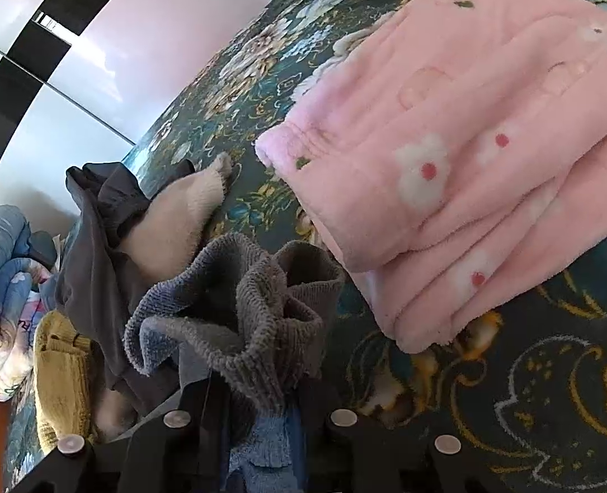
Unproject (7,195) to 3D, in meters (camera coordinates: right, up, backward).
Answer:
(-1.516, 0.296, -1.282)

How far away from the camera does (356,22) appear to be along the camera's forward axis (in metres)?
0.50

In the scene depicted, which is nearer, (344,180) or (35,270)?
(344,180)

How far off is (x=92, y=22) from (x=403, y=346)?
67.55 inches

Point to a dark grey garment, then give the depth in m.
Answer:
(99, 249), 0.387 m

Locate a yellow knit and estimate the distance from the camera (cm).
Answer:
(60, 373), 32.5 cm

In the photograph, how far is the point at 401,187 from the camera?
5.80 inches

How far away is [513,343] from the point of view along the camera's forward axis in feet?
0.51

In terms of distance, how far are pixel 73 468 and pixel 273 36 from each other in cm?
93.4

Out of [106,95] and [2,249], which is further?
[106,95]

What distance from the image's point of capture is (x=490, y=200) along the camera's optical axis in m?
0.15

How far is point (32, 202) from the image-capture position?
1373mm

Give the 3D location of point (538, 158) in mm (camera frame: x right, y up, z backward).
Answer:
(119, 44, -138)

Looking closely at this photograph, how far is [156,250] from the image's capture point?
40.8 centimetres

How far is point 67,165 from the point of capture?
138.5 centimetres

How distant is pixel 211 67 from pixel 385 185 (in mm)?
1135

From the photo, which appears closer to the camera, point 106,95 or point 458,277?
point 458,277

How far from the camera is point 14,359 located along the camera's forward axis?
771 millimetres

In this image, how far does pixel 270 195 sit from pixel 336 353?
216mm
